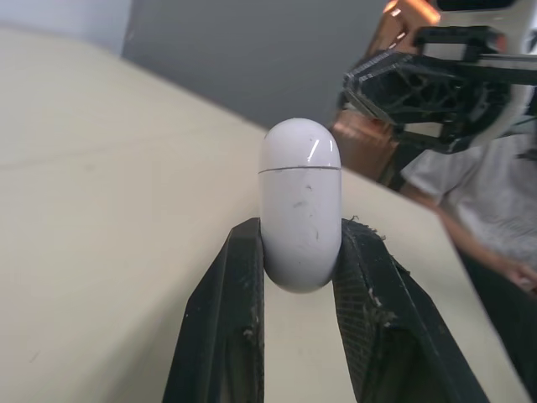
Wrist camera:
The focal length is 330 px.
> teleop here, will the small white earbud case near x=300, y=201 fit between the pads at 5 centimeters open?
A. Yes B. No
A.
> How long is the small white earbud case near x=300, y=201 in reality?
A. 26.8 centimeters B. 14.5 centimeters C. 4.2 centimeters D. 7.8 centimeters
C.
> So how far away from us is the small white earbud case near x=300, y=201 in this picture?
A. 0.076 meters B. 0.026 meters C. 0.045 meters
A.
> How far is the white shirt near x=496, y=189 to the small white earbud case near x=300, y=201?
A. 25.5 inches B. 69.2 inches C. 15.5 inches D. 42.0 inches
D.
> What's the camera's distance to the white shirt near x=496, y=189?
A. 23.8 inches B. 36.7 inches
B.
